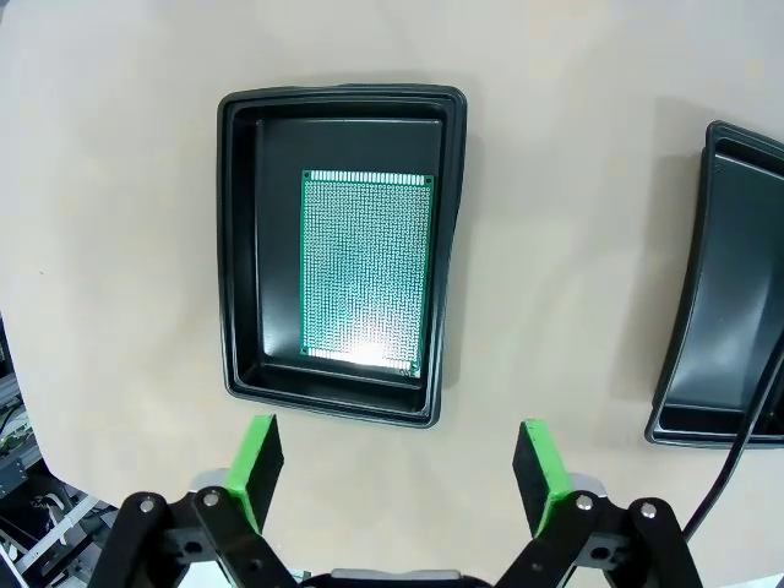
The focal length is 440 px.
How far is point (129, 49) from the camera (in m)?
0.253
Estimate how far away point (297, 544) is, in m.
0.344
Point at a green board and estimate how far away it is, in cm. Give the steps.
Position in the image: (369, 271)
Endpoints: (358, 364), (368, 172)
Span in the image = sqrt((368 - 358)^2 + (364 - 172)^2) = 192 px
Real span ≈ 12.1 cm
Distance = focal length * real span / span in the image = 440 * 12.1 / 192 = 27.7 cm
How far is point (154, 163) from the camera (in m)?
0.273
